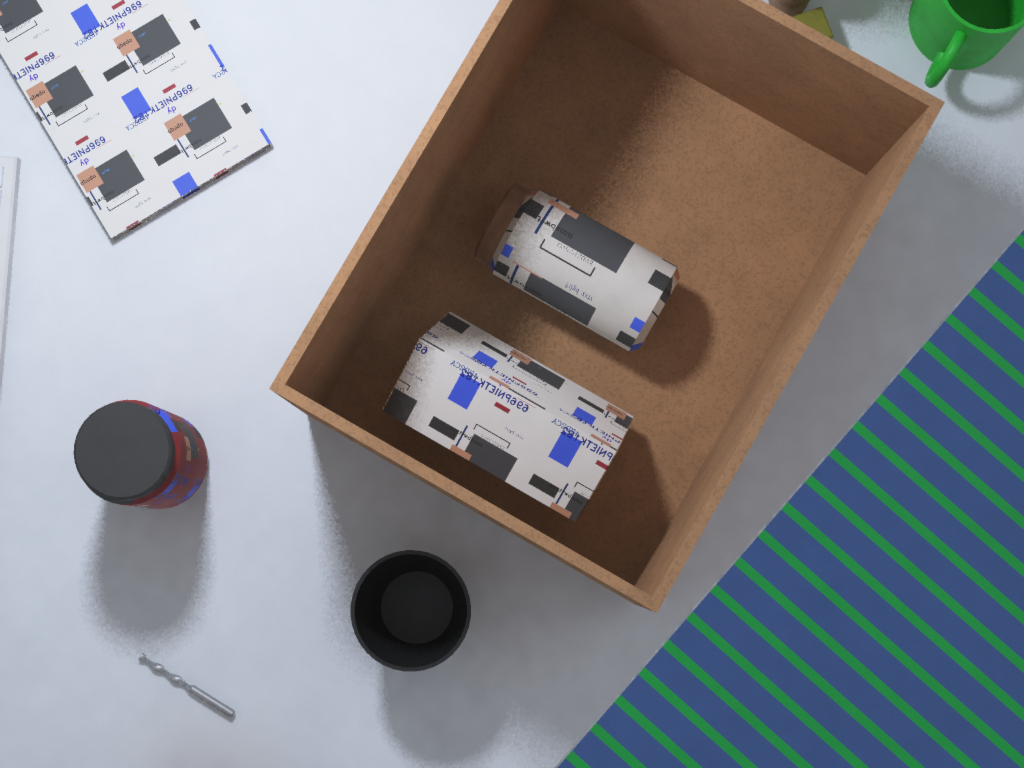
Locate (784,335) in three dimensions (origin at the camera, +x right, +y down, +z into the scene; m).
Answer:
(0.204, -0.036, 1.309)

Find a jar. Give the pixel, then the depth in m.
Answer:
(576, 265), 1.329 m

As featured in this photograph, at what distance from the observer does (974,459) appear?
6.993 feet

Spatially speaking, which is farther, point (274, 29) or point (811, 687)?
point (811, 687)

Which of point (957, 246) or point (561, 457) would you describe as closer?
point (561, 457)

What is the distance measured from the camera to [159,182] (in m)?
1.403

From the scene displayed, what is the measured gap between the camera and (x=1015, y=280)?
215.3 cm

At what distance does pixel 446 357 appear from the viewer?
1285 mm

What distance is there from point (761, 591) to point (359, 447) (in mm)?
861

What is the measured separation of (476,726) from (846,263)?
47.1cm

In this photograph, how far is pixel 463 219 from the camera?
1.409 m

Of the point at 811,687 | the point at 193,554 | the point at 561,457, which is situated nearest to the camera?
the point at 561,457

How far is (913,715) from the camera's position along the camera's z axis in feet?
6.893

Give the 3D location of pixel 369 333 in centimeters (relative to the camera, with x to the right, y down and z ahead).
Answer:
(-11.4, -4.0, 140.0)

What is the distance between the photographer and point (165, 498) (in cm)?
130.7

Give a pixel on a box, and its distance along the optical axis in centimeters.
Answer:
(508, 414), 128.7 centimeters

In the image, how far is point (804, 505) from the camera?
6.976ft

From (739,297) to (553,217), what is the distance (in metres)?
0.174

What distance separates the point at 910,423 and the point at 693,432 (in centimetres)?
81.9
